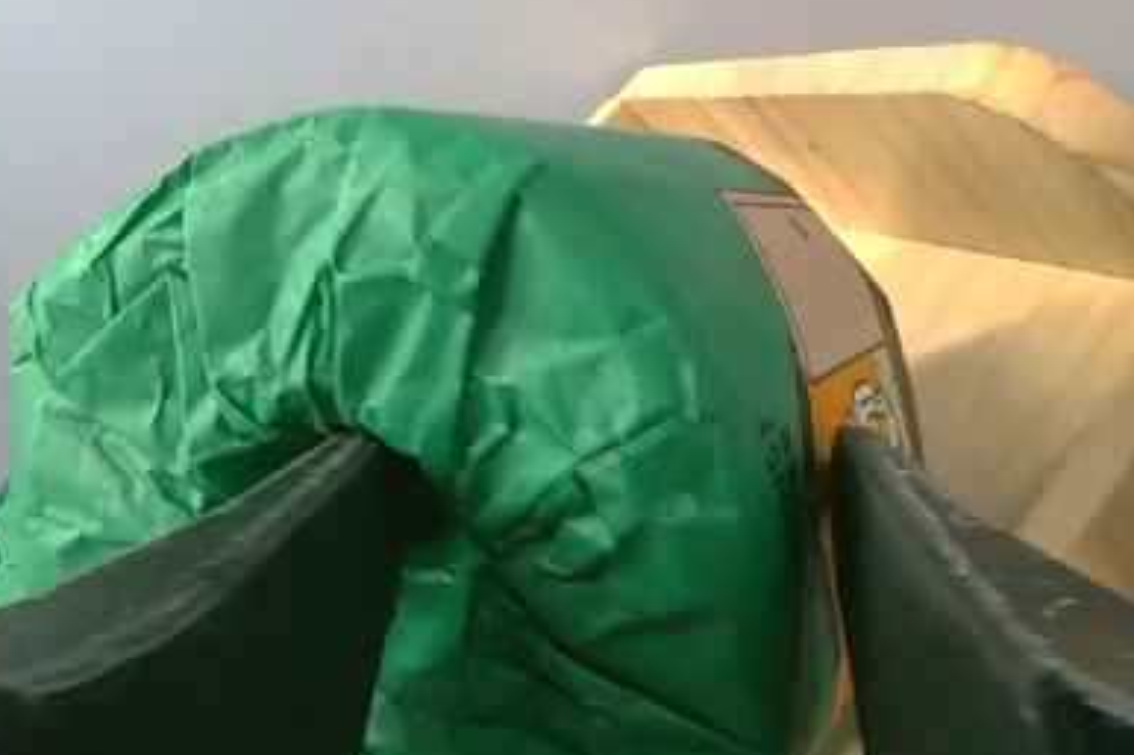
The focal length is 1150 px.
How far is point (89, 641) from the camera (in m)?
0.078
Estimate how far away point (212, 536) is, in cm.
10.2
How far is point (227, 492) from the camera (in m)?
0.137
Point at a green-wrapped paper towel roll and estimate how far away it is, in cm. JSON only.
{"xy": [539, 306], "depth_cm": 12.6}
